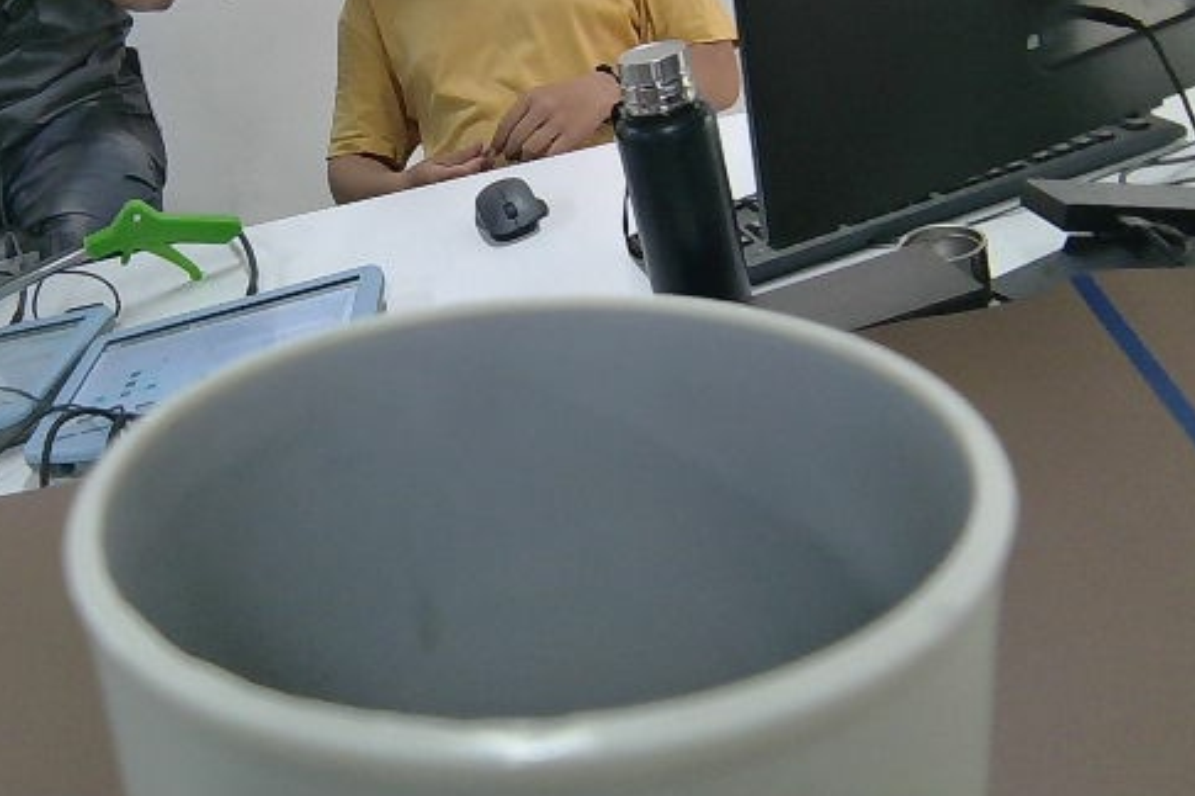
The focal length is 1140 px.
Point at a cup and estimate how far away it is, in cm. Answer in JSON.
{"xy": [622, 570], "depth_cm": 15.6}
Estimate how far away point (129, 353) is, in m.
1.070
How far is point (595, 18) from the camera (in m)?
1.492
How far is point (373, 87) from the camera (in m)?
1.663
